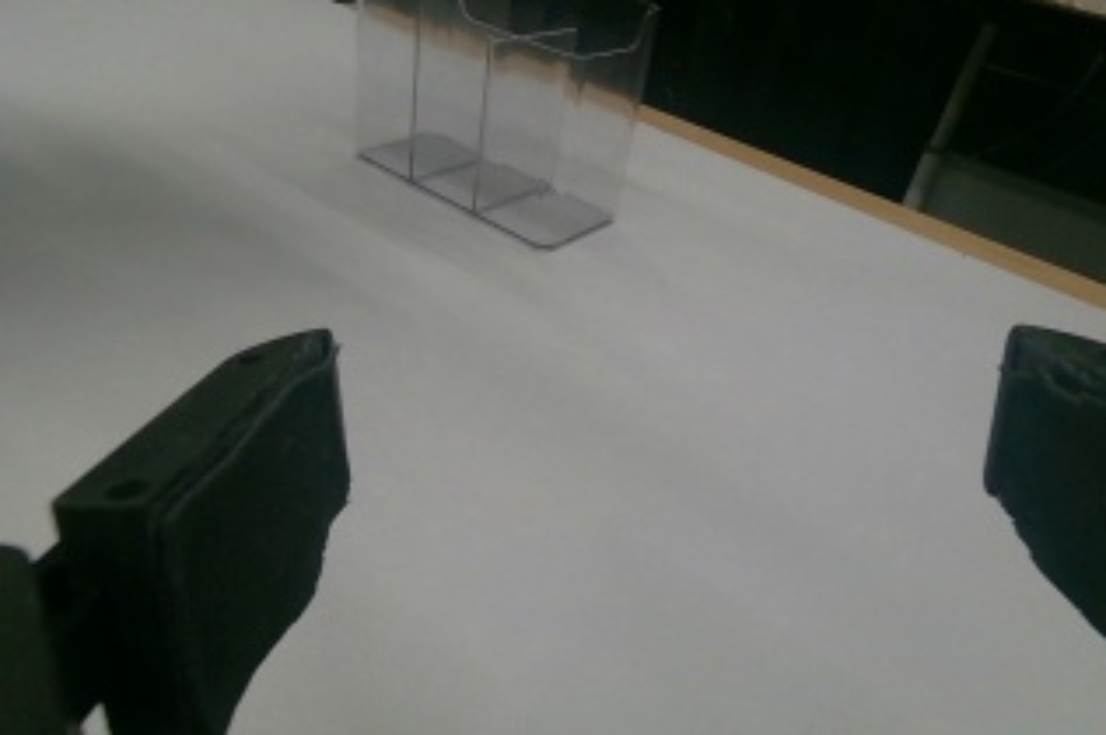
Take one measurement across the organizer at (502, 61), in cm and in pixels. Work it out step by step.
Physical span ≈ 13.4 cm
Opposite edges: (357, 49), (627, 135)
Apparent span = sqrt((627 - 357)^2 + (135 - 49)^2) = 283 px
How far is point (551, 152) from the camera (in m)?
0.316
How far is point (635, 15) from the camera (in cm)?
32.7
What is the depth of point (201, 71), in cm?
43.5
